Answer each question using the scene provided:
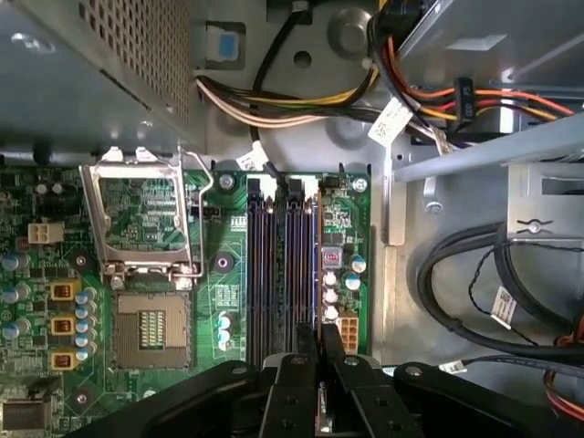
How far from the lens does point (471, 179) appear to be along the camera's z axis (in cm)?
21.4

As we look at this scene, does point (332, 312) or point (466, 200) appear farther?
point (466, 200)

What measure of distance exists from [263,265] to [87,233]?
94mm

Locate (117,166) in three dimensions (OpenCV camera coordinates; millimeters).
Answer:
(-81, -26, 165)

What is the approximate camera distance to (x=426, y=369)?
10.7 cm

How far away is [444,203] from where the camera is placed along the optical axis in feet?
0.705

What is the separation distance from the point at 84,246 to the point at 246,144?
0.102 meters

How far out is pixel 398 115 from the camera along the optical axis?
170 mm

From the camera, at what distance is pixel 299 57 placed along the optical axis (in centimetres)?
20.3

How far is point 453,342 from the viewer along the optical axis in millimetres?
216

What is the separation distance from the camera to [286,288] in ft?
0.627

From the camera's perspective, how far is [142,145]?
16.1 cm

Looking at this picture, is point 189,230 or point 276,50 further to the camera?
point 276,50

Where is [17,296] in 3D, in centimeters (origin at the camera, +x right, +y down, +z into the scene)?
(-14.0, 3.7, 18.2)

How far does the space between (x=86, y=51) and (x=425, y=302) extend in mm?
201

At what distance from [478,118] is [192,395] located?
0.197 meters

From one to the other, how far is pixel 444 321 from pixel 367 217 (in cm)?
7.8

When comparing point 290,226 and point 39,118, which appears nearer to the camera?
point 39,118

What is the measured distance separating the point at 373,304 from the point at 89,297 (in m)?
0.156

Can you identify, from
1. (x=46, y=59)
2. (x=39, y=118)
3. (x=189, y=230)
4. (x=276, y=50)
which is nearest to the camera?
(x=46, y=59)

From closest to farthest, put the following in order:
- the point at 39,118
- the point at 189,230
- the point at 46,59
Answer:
1. the point at 46,59
2. the point at 39,118
3. the point at 189,230

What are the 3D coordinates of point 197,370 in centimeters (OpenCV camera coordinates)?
(-5.2, 8.1, 19.6)

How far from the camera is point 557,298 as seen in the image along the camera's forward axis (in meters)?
0.219
